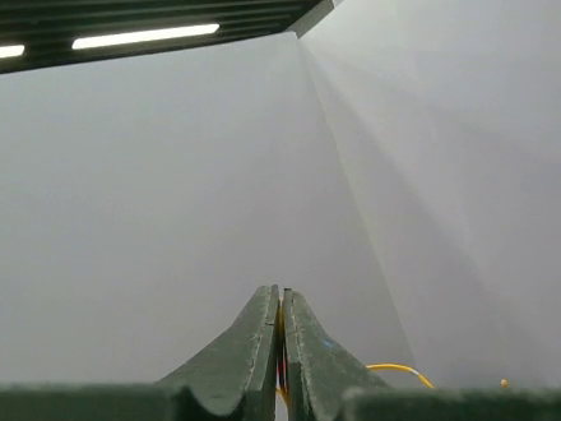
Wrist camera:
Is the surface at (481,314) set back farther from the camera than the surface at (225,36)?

no

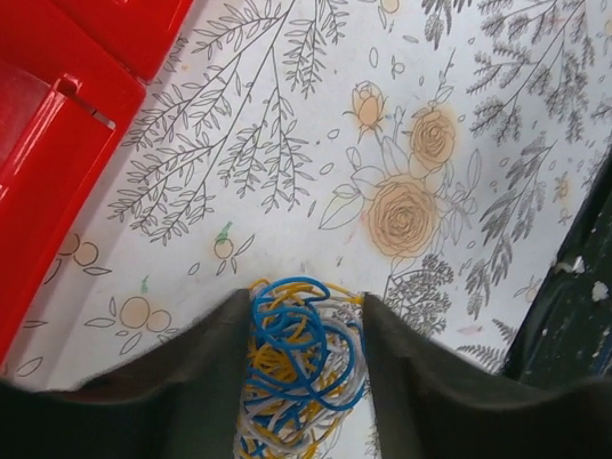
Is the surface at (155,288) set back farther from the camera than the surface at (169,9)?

yes

